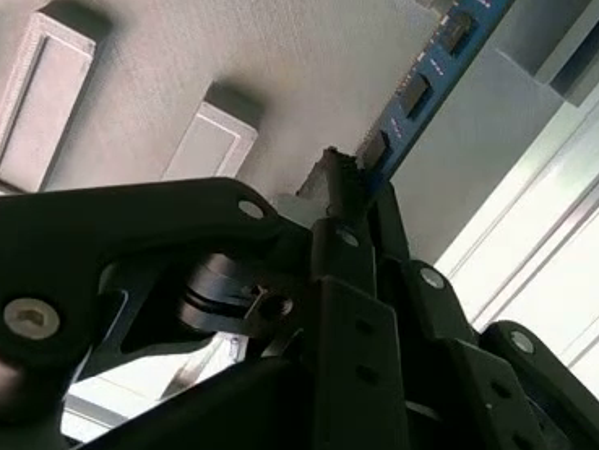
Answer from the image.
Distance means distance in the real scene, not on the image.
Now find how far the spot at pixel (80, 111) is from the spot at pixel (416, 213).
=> About 10.5 centimeters.
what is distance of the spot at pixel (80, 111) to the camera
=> About 18.6 centimeters.
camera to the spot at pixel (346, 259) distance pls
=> About 11.8 centimeters.
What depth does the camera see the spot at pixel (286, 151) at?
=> About 19.2 centimeters.
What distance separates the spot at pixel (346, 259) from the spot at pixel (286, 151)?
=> About 8.0 centimeters.
